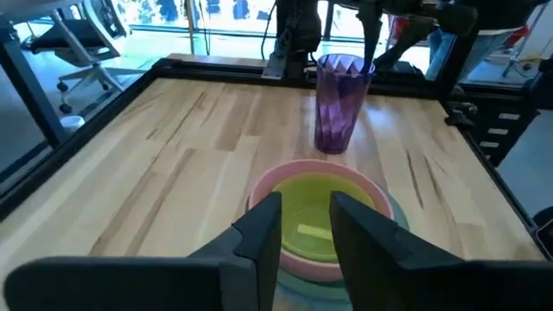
In which direction and by how much should the end effector translate sideways to align with the pink bowl near column 267, row 185? (in inches) Use signs: + is left. -> +1.0
How far ahead, along the approach direction, is the pink bowl near column 267, row 185 from the gripper fingers? (in inches) -> 7.9
